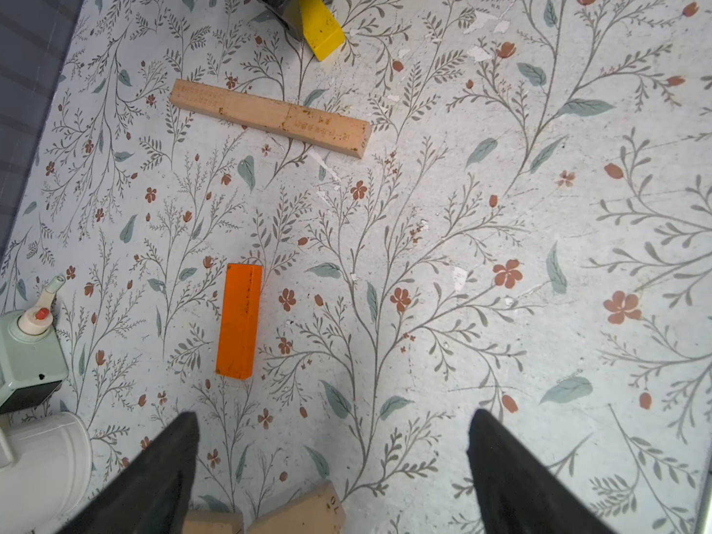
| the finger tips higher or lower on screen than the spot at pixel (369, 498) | higher |
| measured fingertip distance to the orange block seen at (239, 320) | 19.5 cm |
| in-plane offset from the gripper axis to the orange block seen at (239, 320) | 7.7 cm to the left / 9.1 cm down |
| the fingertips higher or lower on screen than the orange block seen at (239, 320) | lower |
